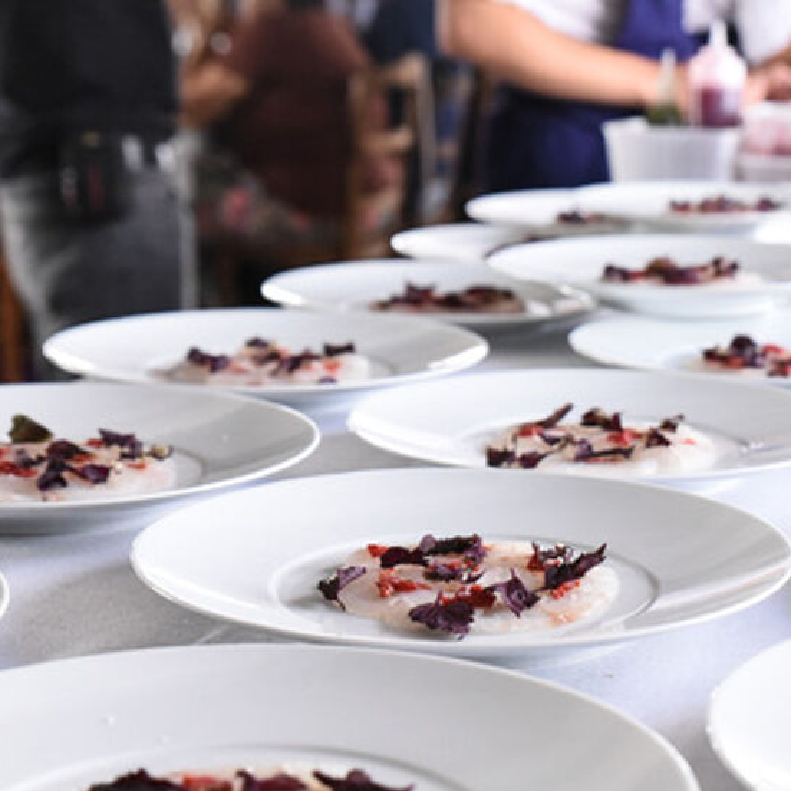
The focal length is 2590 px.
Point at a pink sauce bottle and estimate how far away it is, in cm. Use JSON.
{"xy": [717, 82], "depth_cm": 361.5}
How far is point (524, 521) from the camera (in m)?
2.178
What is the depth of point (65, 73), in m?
4.078
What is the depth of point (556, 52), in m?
3.931
